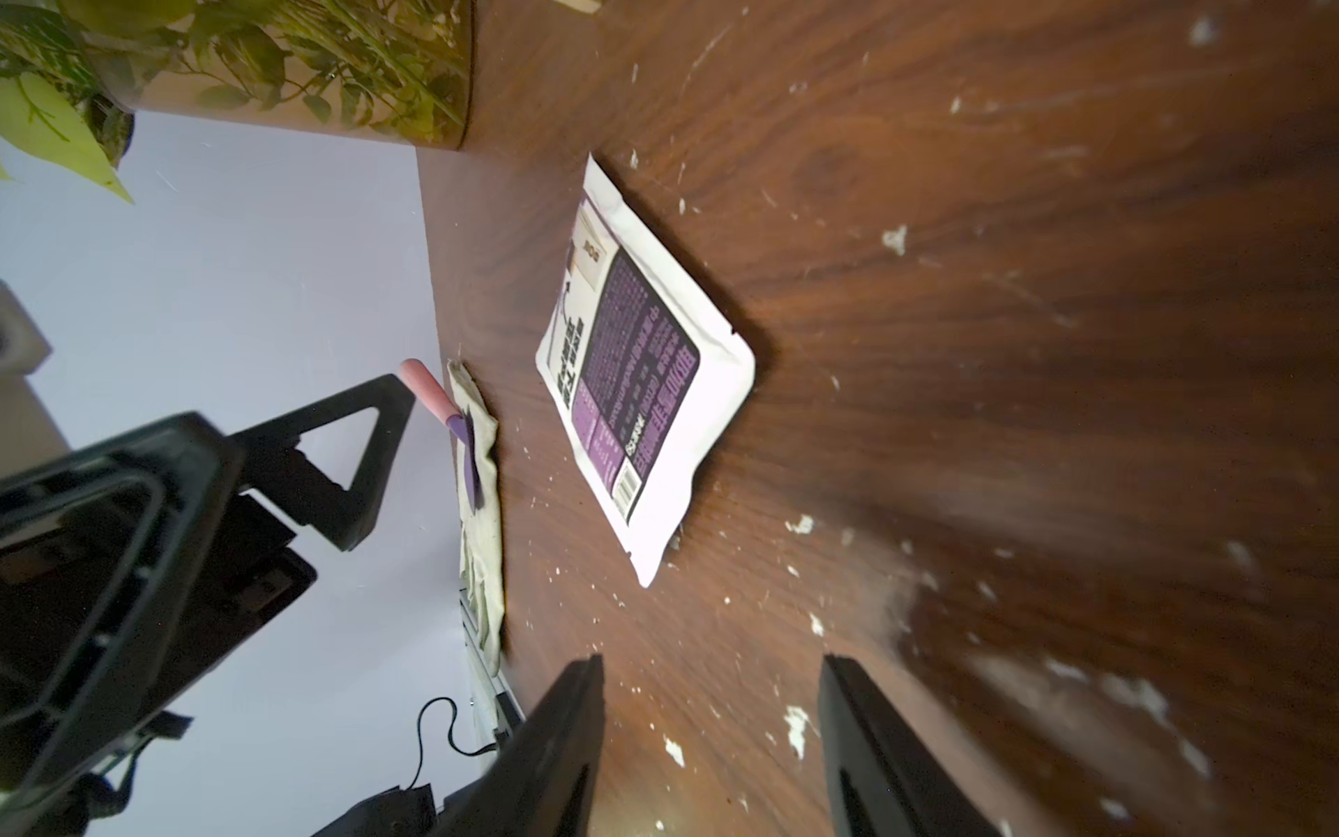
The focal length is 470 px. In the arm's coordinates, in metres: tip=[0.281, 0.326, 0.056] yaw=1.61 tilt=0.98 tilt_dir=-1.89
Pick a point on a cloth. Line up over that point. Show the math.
Cloth: pixel (481, 524)
Where the gripper would land: (817, 623)
Gap right in the picture ~ -0.351 m
Gap up in the picture ~ -0.085 m, ignoring height (the point only appears above the landing spot because of the viewpoint)
Picture right, in the arm's axes = (cos(yaw), sin(yaw)) = (cos(1.61), sin(1.61)) = (-0.039, 0.999)
Picture up, in the arm's axes = (-sin(yaw), cos(yaw)) = (-0.999, -0.039)
Move = gap right * picture right + gap up * picture up = -0.351 * (-0.039, 0.999) + (-0.085) * (-0.999, -0.039) = (0.099, -0.347) m
Goal = tip + move = (0.281, 0.326) + (0.099, -0.347) = (0.380, -0.021) m
Distance to move = sqrt(0.099**2 + (-0.347)**2) = 0.361 m
Already lined up (within 0.02 m)? 0.361 >= 0.02, so no
